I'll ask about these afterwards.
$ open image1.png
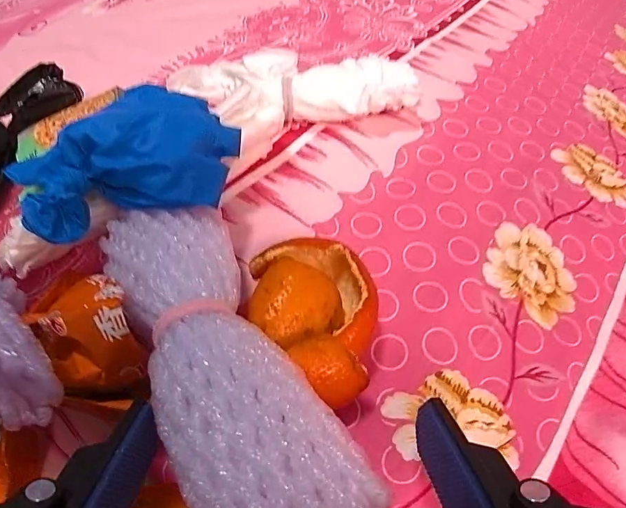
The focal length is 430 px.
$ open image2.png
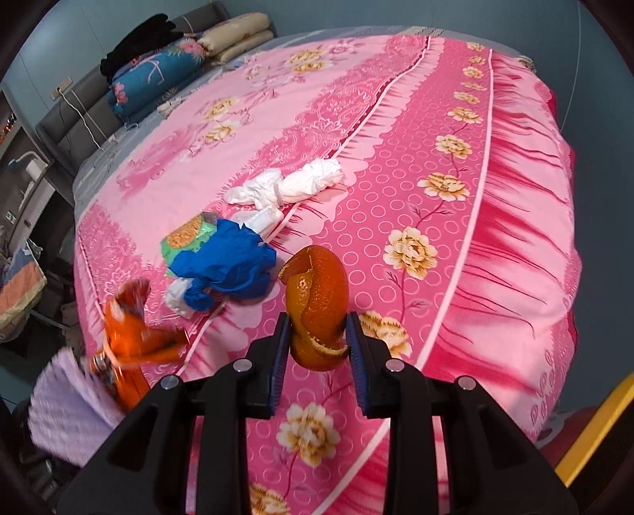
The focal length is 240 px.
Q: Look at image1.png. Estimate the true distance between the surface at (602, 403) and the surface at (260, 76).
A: ~23.6 cm
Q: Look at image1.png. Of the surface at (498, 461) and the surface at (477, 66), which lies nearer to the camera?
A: The surface at (498, 461)
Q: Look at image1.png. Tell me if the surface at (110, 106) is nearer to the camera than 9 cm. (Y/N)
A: N
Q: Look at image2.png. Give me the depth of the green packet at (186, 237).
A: ~23.0 cm
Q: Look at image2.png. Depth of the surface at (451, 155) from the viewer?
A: ~24.9 cm
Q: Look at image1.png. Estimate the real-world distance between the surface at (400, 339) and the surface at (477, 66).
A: ~21.0 cm
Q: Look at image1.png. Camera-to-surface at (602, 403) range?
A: ~14.3 cm
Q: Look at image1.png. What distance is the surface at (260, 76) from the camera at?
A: ~22.5 cm
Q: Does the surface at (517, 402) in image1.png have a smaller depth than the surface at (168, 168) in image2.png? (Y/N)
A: Y
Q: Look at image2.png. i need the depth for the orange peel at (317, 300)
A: ~11.5 cm
